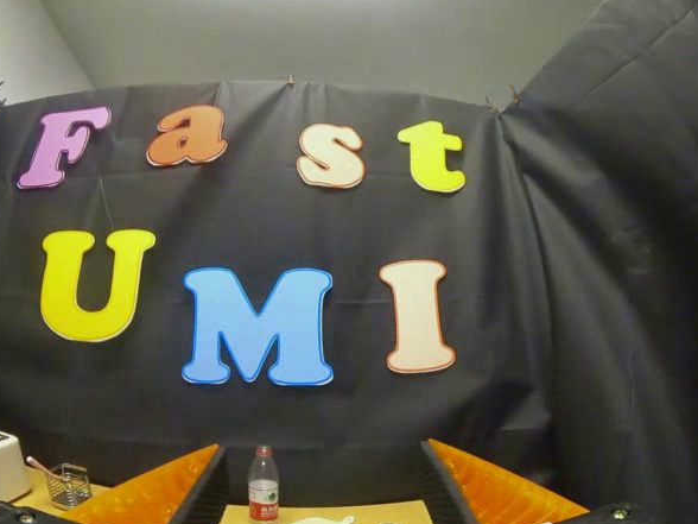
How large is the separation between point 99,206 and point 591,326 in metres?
1.248

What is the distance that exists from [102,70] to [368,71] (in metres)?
1.807

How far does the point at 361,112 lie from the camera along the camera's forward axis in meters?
1.078

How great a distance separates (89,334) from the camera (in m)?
0.749

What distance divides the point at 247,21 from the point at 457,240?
6.524 feet

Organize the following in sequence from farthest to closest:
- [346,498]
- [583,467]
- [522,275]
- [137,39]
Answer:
[137,39] > [522,275] > [346,498] > [583,467]

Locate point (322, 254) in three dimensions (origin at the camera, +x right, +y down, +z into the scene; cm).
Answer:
(-6.3, -2.0, 90.8)

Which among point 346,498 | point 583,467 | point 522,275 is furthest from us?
point 522,275

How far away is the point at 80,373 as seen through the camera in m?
0.719

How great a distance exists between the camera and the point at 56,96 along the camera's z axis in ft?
3.053

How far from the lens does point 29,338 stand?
0.709 m

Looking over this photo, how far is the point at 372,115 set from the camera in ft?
3.534

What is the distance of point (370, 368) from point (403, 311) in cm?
16.7

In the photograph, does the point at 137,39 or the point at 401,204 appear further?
the point at 137,39

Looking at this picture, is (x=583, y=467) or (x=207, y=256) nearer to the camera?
(x=583, y=467)

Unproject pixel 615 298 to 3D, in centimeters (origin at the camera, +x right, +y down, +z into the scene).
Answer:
(55.3, 7.1, 64.4)

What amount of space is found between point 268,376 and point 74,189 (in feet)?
2.627

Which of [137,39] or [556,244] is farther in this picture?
[137,39]

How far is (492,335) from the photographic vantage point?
2.873ft

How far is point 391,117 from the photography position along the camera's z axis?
108.4 centimetres

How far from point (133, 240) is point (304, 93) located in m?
0.710

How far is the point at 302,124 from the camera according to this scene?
103.5 centimetres

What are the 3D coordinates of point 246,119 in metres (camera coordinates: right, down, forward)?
(-0.290, -0.480, 1.020)
